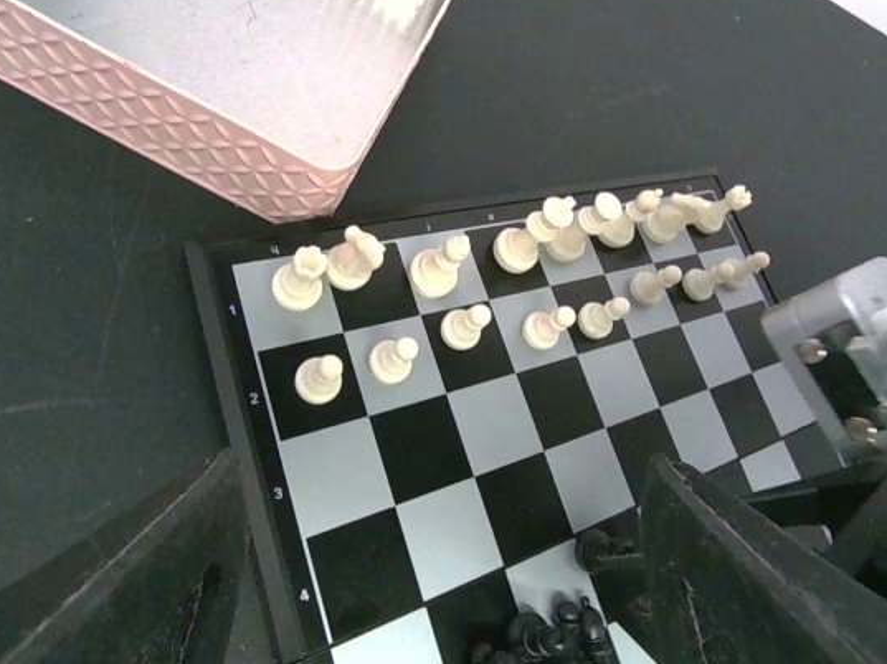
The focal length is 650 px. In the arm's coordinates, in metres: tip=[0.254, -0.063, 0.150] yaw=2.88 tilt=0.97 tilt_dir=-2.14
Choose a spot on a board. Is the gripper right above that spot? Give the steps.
Board: at (420, 506)
Spot straight below the gripper: (283, 543)
Gap right in the image ≈ 0.045 m
Gap up in the image ≈ 0.014 m
Image right, in the arm's axes = (cos(yaw), sin(yaw)) = (cos(2.88), sin(2.88)) = (-0.966, 0.259)
Image up, in the arm's axes = (-sin(yaw), cos(yaw)) = (-0.259, -0.966)
Move = gap right · image right + gap up · image up = 0.045 · (-0.966, 0.259) + 0.014 · (-0.259, -0.966) = (-0.047, -0.002) m
New position = tip + move = (0.254, -0.063) + (-0.047, -0.002) = (0.207, -0.065) m
Length of the move = √((-0.047)² + (-0.002)²) = 0.047 m
Lined up (within 0.02 m)? 0.047 ≥ 0.02, so no
